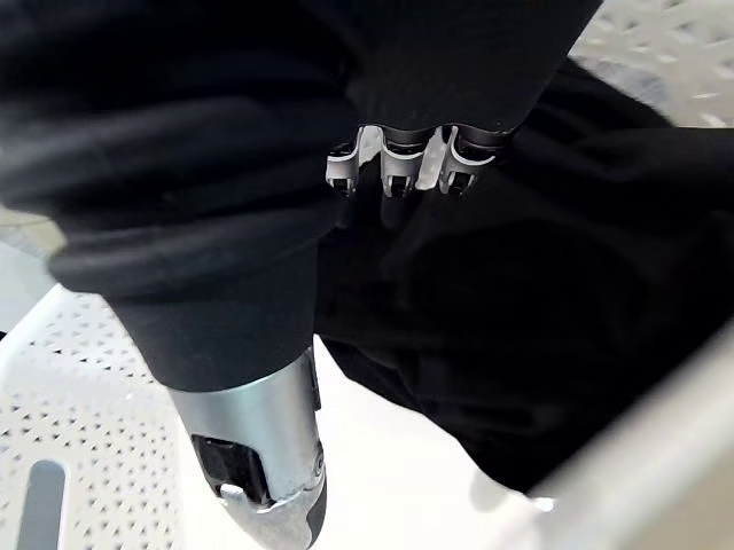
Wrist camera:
The estimated depth of the perforated basket floor located at x=82, y=457 from the camera is 0.236 m.
The direct distance between the perforated basket floor located at x=82, y=457 and the point at x=450, y=155 works out to 0.298 m.
From the camera's viewpoint, the closer of the point at x=413, y=57 and the point at x=450, y=155 is the point at x=413, y=57.
The distance separating the point at x=453, y=50 and the point at x=164, y=158 is roughly 0.053 m.
Of the point at x=164, y=158 and the point at x=22, y=460, the one with the larger depth is the point at x=22, y=460.
The camera is separated from the point at x=181, y=390 by 0.073 m.
From the viewpoint of this photo, the point at x=453, y=50 is 0.063 m away.
The distance between the lens and the point at x=162, y=339 is 0.067 m.
